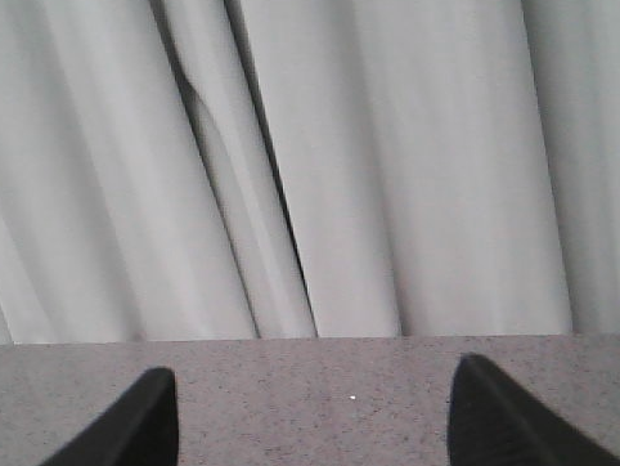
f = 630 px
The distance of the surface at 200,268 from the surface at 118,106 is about 0.196 m.
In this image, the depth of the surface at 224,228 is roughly 0.706 m.
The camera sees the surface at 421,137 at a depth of 0.599 m.
